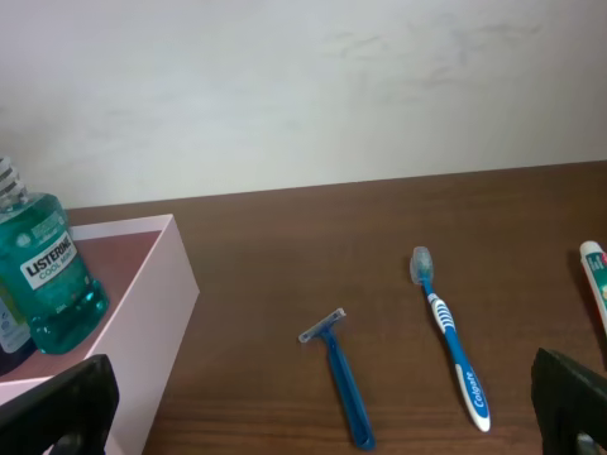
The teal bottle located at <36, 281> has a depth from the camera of 344mm.
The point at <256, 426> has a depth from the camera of 282mm.
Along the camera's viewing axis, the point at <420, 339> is 329mm out.
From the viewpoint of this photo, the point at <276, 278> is 435mm away.
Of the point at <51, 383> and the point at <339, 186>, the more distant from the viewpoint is the point at <339, 186>.
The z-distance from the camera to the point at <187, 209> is 629mm.
